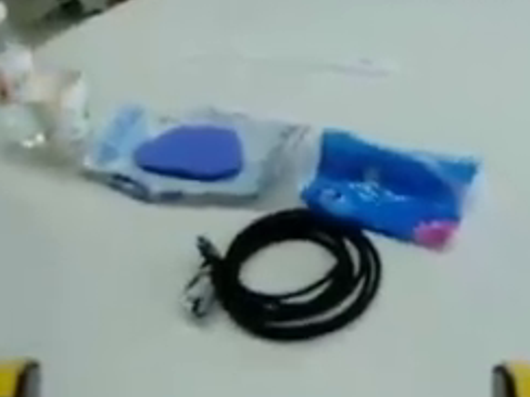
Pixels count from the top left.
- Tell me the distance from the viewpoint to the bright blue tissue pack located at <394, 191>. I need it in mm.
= 348
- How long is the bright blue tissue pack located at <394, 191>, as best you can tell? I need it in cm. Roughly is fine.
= 12
